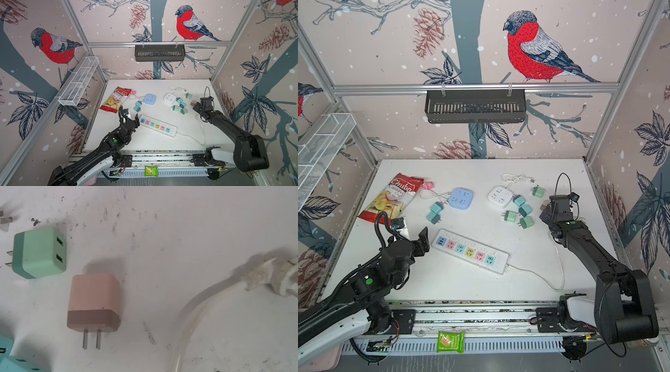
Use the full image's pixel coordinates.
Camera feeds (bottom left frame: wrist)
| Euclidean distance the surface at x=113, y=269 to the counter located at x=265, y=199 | 6.0 inches |
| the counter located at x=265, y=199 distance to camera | 8.4 inches |
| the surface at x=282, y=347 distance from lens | 6.7 inches |
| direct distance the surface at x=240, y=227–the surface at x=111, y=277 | 4.8 inches |
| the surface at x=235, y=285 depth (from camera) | 7.2 inches |
